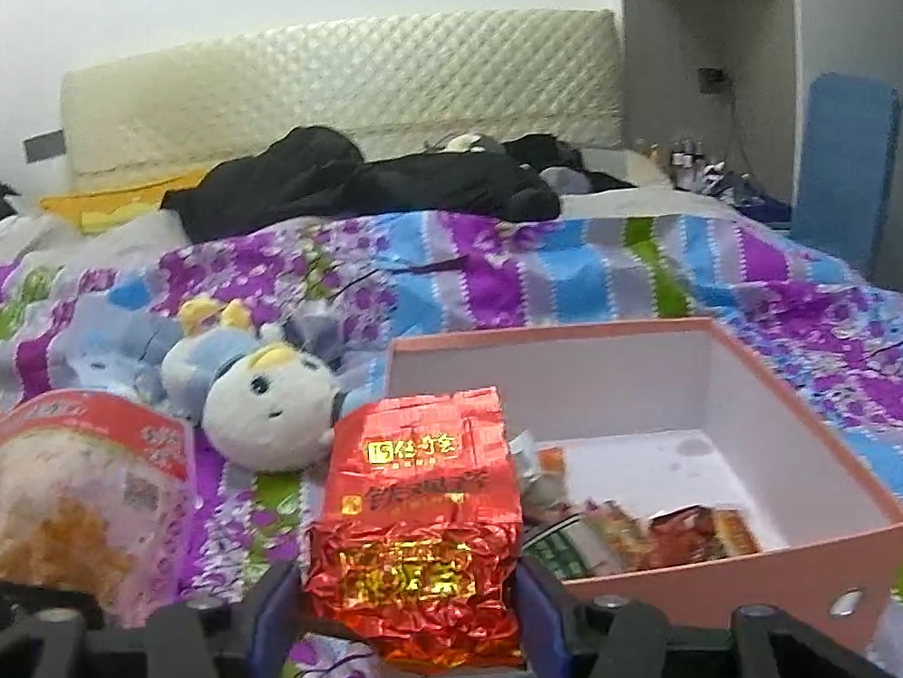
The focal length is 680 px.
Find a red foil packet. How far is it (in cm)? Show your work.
Pixel: (413, 523)
Endpoints: (313, 527), (521, 531)
Span in the image = √((521 − 313)² + (531 − 527)²) = 208 px
True span ≈ 4.5 cm
Distance = focal length × true span ÷ span in the image = 680 × 4.5 ÷ 208 = 14.7 cm
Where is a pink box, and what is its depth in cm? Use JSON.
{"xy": [754, 432], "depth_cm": 51.1}
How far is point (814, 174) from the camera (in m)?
1.605
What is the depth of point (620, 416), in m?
0.632
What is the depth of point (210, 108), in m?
1.911
